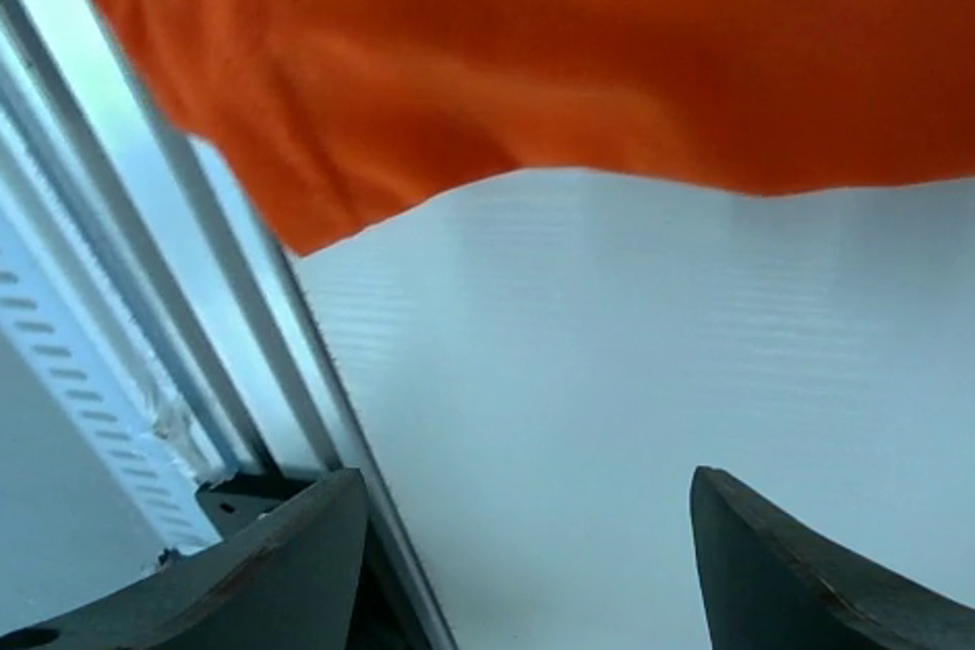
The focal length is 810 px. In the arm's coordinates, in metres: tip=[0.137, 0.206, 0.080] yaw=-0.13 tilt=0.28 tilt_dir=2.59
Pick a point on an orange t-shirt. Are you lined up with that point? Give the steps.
Orange t-shirt: pixel (379, 48)
Spot straight below the gripper: (601, 267)
Gap right in the picture ~ -0.039 m
Gap up in the picture ~ 0.059 m
Picture right, in the arm's axes = (cos(yaw), sin(yaw)) = (cos(-0.13), sin(-0.13)) = (0.992, -0.130)
Picture up, in the arm's axes = (-sin(yaw), cos(yaw)) = (0.130, 0.992)
Move = gap right * picture right + gap up * picture up = -0.039 * (0.992, -0.130) + 0.059 * (0.130, 0.992) = (-0.031, 0.064) m
New position = tip + move = (0.137, 0.206) + (-0.031, 0.064) = (0.106, 0.270) m
Distance to move = sqrt((-0.031)**2 + 0.064**2) = 0.071 m
Lined up (within 0.02 m)? 0.071 >= 0.02, so no
